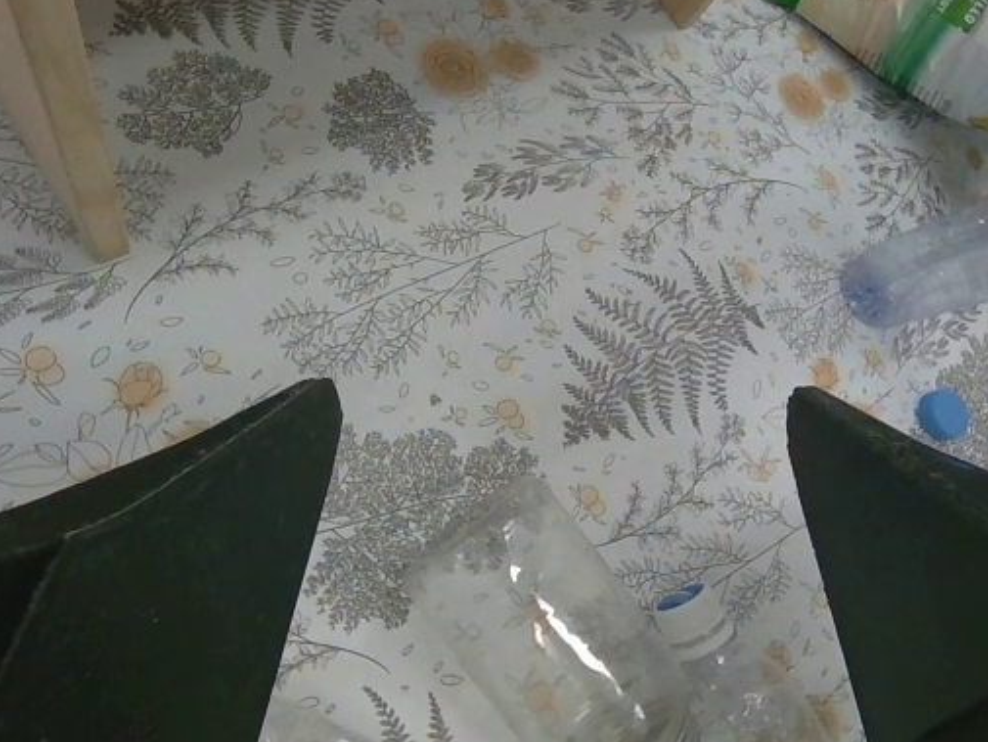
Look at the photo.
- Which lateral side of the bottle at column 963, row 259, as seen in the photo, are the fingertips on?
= left
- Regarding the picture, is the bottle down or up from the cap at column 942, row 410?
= up
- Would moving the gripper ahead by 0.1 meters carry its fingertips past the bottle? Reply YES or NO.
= NO
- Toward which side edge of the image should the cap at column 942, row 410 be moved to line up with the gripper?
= left
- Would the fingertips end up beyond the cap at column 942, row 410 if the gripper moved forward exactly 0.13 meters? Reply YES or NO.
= NO
